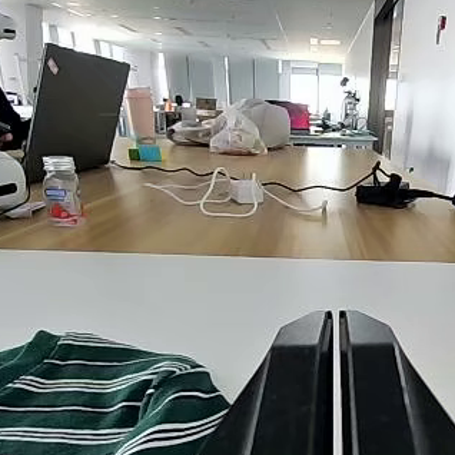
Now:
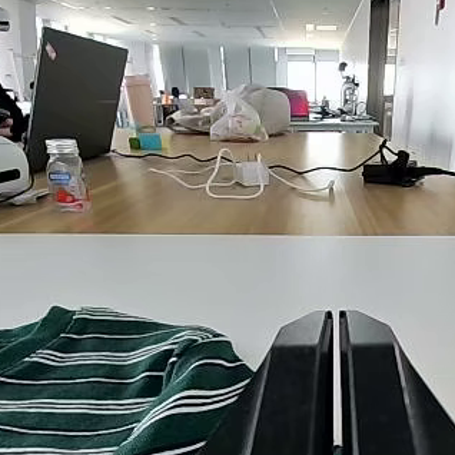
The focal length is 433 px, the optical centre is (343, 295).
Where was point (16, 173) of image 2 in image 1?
[13, 187]
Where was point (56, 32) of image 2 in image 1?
[59, 47]
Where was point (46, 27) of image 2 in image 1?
[49, 44]
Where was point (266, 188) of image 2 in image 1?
[260, 206]
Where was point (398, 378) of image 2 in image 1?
on the gripper
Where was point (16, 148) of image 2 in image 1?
[14, 161]
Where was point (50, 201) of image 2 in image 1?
[45, 215]
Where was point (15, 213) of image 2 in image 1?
[9, 227]
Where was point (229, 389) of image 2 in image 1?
[205, 421]
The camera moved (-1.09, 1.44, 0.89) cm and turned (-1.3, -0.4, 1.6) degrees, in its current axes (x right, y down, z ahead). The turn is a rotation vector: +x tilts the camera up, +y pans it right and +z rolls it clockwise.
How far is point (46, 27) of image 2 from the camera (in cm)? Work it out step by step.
Same point in image 1: (49, 44)
Lens distortion: small
Without the rotation = (49, 44) rotated by (1.3, 0.4, -1.6) degrees = (42, 40)
Disparity in y = 40 − 27 = 13 px
Pixels from centre = 40 − 295 = -255 px
Depth = (focal length × move down − pixels from centre × move ahead) / disparity = (433 × 1.44 − (-255) × 0.89) / 13 = (623.52 − (-226.95)) / 13 = 850.47 / 13 = 65.4 cm
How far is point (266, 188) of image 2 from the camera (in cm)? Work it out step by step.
Same point in image 1: (260, 206)
Lens distortion: small
Without the rotation = (260, 206) rotated by (1.3, 0.4, -1.6) degrees = (260, 198)
Disparity in y = 198 − 188 = 10 px
Pixels from centre = 198 − 295 = -97 px
Depth = (focal length × move down − pixels from centre × move ahead) / disparity = (433 × 1.44 − (-97) × 0.89) / 10 = (623.52 − (-86.33)) / 10 = 709.85 / 10 = 71.0 cm
